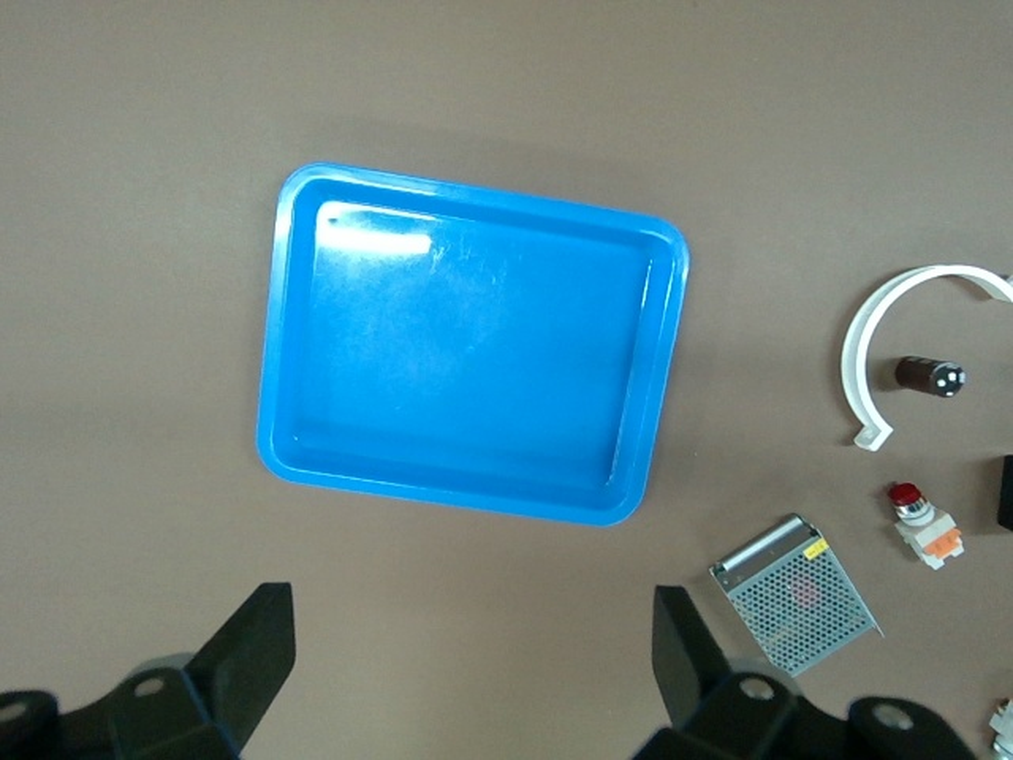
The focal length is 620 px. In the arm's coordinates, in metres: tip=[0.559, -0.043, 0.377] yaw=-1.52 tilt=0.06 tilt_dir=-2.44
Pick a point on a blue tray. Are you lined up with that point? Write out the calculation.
Blue tray: pixel (469, 341)
Going straight down, the gripper lands at: (484, 399)
Error right in the picture ~ -0.012 m
Error up in the picture ~ 0.051 m
Picture right, in the arm's axes = (cos(yaw), sin(yaw)) = (cos(-1.52), sin(-1.52)) = (0.051, -0.999)
Picture up, in the arm's axes = (-sin(yaw), cos(yaw)) = (0.999, 0.051)
Move = error right * picture right + error up * picture up = -0.012 * (0.051, -0.999) + 0.051 * (0.999, 0.051) = (0.050, 0.015) m
Goal = tip + move = (0.559, -0.043) + (0.050, 0.015) = (0.609, -0.028) m
Length of the move = sqrt(0.050**2 + 0.015**2) = 0.052 m
Lined up (within 0.02 m)? 0.052 >= 0.02, so no
